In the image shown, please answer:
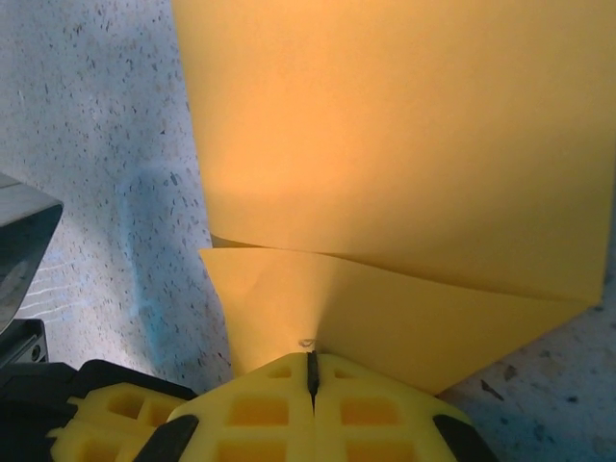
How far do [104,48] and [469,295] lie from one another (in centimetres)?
15.7

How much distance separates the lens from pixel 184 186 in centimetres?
12.4

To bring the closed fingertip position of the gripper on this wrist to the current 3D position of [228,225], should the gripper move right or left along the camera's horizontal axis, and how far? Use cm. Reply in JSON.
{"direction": "left", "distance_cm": 2.5}

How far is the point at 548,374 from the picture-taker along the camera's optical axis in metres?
0.059

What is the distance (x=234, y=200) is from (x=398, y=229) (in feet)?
0.168

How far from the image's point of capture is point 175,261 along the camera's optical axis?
13.9cm

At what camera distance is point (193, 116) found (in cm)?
11.2

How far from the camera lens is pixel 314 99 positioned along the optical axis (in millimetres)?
80

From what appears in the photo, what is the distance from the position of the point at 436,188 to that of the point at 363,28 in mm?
33

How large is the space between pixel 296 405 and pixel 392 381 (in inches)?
0.80

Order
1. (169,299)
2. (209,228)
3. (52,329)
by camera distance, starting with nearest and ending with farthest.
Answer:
1. (209,228)
2. (169,299)
3. (52,329)

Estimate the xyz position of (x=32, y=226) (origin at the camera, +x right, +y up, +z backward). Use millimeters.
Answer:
(-66, 2, -89)

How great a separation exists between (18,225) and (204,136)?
2.00 inches

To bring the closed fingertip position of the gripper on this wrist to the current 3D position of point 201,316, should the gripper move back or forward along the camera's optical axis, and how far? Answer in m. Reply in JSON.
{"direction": "forward", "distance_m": 0.040}

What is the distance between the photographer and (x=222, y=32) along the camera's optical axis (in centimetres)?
9.6

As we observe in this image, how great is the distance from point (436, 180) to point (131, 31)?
0.120m

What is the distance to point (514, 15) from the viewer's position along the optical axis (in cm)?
5.3

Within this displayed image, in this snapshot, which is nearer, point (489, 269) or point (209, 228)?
point (489, 269)

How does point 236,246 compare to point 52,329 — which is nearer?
point 236,246

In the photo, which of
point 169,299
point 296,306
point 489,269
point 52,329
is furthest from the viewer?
point 52,329

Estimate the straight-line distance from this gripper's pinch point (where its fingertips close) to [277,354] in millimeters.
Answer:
16

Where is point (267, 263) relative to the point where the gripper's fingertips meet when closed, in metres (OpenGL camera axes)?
(-0.013, 0.027, -0.008)

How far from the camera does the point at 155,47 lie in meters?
0.119

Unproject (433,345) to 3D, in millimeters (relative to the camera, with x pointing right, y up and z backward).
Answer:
(24, -21, -71)

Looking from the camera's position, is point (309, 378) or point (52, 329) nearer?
point (309, 378)

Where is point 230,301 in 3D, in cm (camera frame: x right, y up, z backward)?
(-2.4, -2.1, -11.6)

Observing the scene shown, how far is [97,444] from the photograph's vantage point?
101 millimetres
